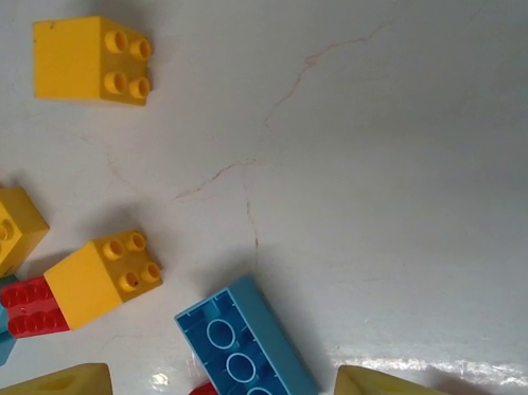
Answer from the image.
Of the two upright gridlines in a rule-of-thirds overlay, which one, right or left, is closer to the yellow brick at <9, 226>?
left
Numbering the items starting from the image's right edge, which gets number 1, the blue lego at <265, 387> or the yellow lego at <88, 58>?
the blue lego
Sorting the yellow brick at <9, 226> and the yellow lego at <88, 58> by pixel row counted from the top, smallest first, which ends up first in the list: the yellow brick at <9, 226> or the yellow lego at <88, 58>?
the yellow lego
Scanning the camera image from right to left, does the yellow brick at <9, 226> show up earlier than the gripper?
no
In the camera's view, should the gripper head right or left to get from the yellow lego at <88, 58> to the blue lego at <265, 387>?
right
